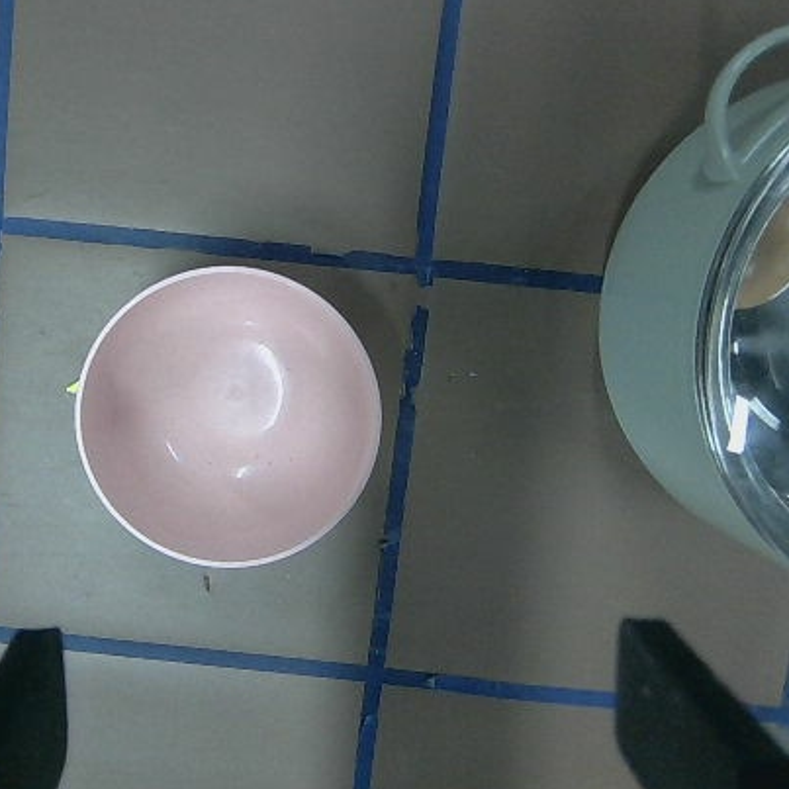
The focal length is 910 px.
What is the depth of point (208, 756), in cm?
53.2
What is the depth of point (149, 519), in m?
0.450
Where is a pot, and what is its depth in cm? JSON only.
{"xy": [699, 286], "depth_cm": 38.0}
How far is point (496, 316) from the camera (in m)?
0.498
